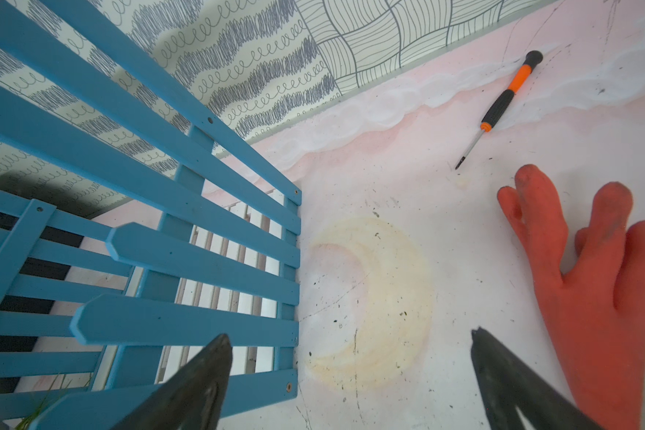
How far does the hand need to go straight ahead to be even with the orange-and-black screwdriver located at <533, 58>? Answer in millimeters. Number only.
229
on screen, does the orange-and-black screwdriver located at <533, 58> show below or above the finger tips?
above
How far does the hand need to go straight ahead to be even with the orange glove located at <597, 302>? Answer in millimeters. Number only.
47
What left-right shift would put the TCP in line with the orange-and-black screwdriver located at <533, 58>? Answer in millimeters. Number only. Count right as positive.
+189
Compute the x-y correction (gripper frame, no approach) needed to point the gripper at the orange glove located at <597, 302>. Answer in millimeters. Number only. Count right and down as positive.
[+149, +27]
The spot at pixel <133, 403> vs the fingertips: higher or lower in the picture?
lower
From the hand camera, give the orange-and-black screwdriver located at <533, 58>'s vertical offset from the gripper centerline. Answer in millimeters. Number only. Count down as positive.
-102
